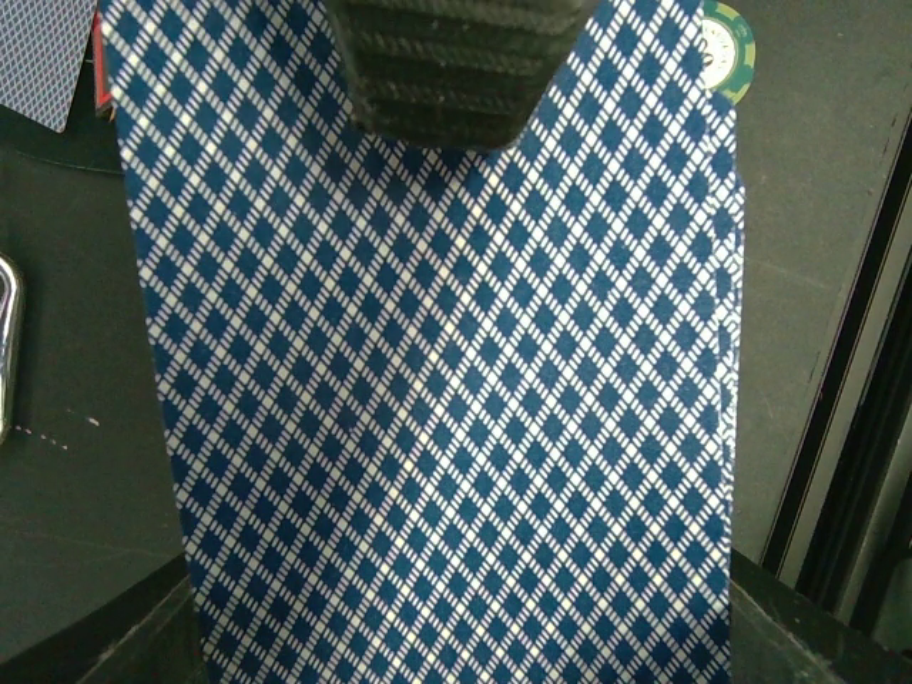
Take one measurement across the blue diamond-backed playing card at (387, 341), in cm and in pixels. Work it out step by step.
Real size ≈ 6.6 cm
Edges: (150, 341), (737, 341)
Size in pixels = 737 - 150 = 587 px
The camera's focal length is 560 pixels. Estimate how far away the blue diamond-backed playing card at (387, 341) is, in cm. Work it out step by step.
Distance from the camera = focal length × real size / size in pixels = 560 × 6.6 / 587 = 6.3 cm
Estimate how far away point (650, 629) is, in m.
0.067
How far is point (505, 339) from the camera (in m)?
0.063
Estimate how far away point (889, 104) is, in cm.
22.2
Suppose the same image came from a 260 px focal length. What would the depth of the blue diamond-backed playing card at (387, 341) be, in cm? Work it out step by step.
Distance from the camera = focal length × real size / size in pixels = 260 × 6.6 / 587 = 2.9 cm
